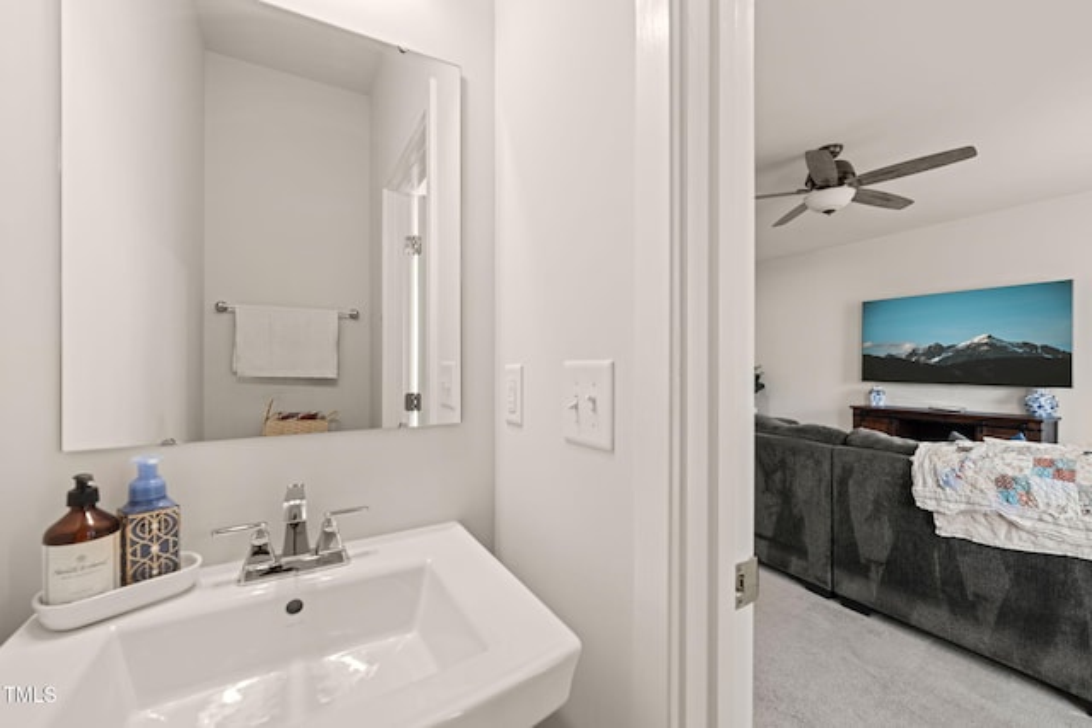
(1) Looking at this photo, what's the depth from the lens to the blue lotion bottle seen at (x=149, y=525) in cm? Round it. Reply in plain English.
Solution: About 79 cm.
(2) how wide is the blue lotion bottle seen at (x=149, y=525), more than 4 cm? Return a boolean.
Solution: true
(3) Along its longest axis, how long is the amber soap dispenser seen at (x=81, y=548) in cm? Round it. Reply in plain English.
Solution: 17 cm or so.
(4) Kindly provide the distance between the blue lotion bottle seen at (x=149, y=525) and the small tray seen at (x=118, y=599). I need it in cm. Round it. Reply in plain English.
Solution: It's about 10 cm.
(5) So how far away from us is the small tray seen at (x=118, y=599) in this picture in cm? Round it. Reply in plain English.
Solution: Close to 74 cm.
